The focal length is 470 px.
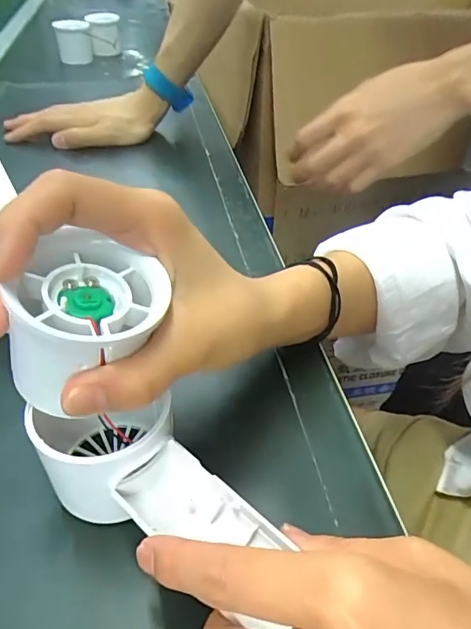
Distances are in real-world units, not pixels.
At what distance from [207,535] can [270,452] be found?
0.334ft

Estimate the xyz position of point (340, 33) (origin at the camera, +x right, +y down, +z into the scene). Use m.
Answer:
(0.112, -0.299, 0.504)

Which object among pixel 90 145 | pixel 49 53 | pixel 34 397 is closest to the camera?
pixel 34 397

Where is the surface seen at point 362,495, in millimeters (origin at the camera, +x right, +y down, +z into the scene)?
(58, 83, 216)

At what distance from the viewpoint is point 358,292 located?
0.924ft

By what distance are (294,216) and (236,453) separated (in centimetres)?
42.0

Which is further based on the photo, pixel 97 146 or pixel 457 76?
pixel 97 146

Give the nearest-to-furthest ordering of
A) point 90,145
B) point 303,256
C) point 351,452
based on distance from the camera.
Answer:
1. point 351,452
2. point 90,145
3. point 303,256

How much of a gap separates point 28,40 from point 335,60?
19.04 inches

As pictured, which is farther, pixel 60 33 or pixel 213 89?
pixel 60 33

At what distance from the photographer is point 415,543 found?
155 mm

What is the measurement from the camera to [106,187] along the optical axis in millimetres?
166

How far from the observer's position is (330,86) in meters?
0.60

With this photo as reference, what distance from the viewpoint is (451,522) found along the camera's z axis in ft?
1.18

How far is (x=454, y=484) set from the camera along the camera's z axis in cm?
36.5

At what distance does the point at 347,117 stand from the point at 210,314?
0.28 metres

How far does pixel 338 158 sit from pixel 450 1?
83.0 centimetres

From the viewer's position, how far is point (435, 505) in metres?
0.37

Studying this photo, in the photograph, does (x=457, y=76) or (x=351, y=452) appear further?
(x=457, y=76)

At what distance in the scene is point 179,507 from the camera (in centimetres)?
19.2

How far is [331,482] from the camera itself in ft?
0.73

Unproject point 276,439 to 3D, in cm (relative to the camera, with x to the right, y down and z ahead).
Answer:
(2.5, 7.4, 28.0)

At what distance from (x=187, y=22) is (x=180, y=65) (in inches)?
4.84
